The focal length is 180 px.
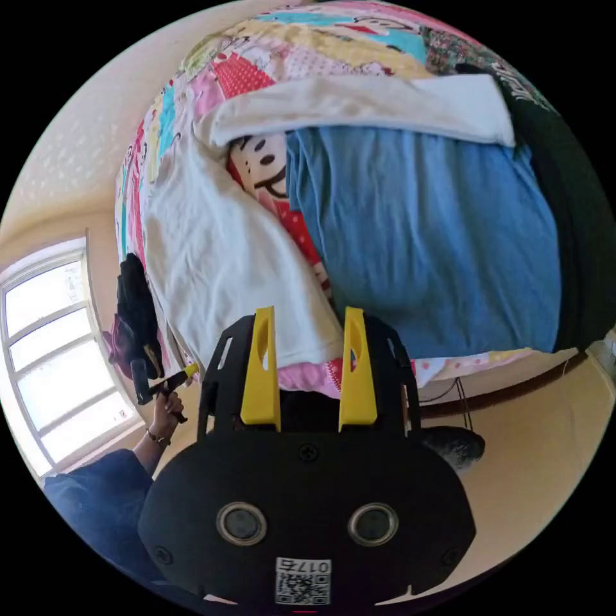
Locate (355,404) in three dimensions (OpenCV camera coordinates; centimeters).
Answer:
(1.9, 3.5, 6.4)

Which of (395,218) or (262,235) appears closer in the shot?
(395,218)

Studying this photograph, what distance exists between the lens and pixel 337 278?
0.603ft

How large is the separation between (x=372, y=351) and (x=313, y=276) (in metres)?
0.125

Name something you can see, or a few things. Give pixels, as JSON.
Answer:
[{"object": "blue garment", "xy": [436, 256]}]

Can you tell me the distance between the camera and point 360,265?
0.171m

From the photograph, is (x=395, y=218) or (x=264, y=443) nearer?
(x=264, y=443)

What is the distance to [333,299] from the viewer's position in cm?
19.4

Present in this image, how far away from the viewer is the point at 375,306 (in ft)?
0.568

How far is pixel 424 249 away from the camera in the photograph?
0.461ft

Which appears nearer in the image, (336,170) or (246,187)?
(336,170)

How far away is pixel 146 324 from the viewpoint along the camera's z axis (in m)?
0.519

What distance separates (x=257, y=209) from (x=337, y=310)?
16.1 centimetres

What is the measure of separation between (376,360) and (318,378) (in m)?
0.158

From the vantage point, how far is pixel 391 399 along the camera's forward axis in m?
0.065

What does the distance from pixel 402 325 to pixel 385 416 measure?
126mm

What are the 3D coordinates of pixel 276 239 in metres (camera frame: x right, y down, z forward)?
(-0.037, -0.088, 0.196)

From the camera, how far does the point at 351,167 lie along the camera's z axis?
148mm
